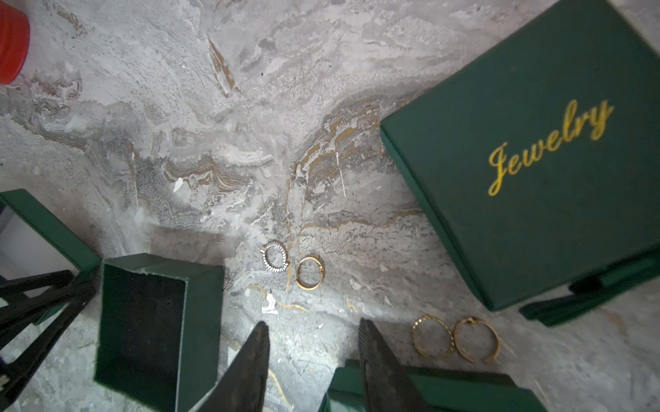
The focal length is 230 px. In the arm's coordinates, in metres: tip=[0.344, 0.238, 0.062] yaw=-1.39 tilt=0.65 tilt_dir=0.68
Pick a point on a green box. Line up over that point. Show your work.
Green box: pixel (159, 329)
Where the gripper would land: (345, 299)
Error right in the picture ≈ -0.136 m
Error up in the picture ≈ -0.030 m
Picture right, in the arm's axes = (cos(yaw), sin(yaw)) = (cos(-1.39), sin(-1.39)) = (0.180, -0.984)
Picture up, in the arm's axes = (-sin(yaw), cos(yaw)) = (0.984, 0.180)
Move = error right · picture right + error up · picture up = -0.136 · (0.180, -0.984) + (-0.030) · (0.984, 0.180) = (-0.054, 0.128) m
Target = tip + move = (0.344, 0.238) + (-0.054, 0.128) = (0.290, 0.366) m
Length of the move = √((-0.054)² + 0.128²) = 0.139 m
Lined up already (within 0.02 m)? 0.139 ≥ 0.02, so no
